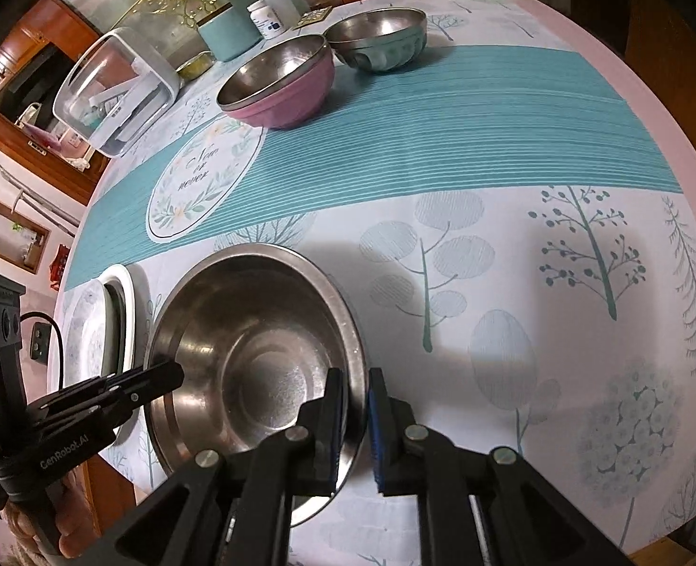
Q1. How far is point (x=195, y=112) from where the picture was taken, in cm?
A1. 39.6 cm.

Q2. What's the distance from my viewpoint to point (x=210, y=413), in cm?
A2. 16.3 cm.

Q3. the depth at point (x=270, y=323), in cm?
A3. 17.1 cm.

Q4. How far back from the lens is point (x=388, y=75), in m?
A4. 0.246 m.

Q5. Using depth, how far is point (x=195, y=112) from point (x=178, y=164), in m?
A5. 0.156 m.

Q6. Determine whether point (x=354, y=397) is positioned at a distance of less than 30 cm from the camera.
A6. Yes.

